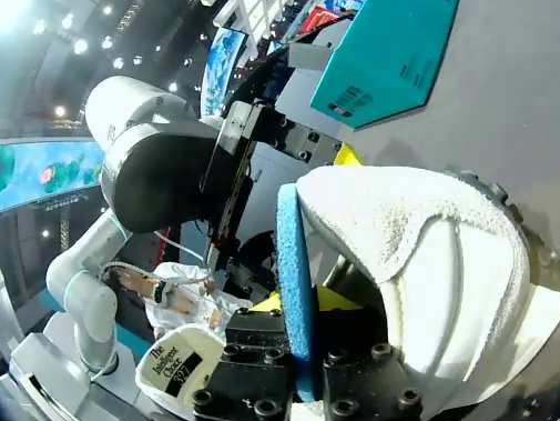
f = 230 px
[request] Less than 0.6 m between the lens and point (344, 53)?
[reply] yes
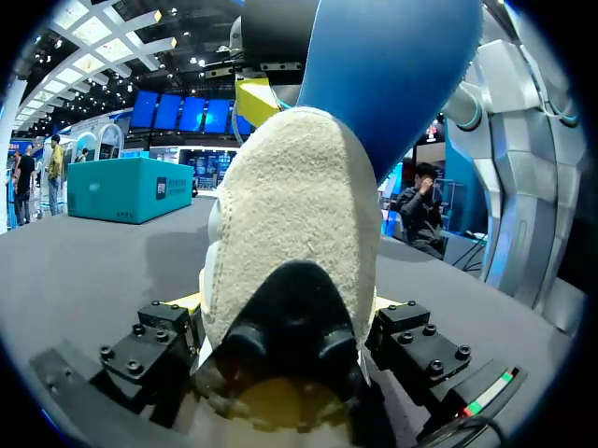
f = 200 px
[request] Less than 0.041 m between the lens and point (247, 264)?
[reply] no
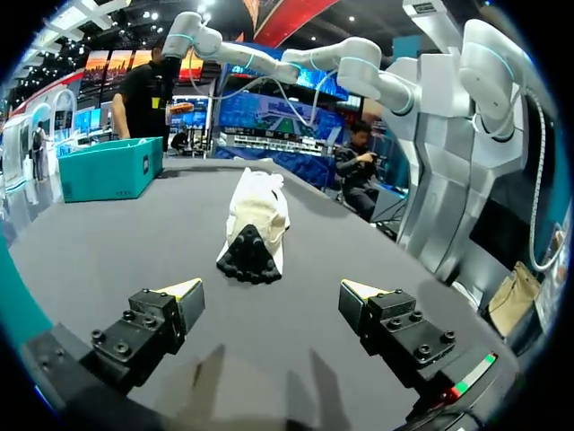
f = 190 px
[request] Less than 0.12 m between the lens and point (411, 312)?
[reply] yes
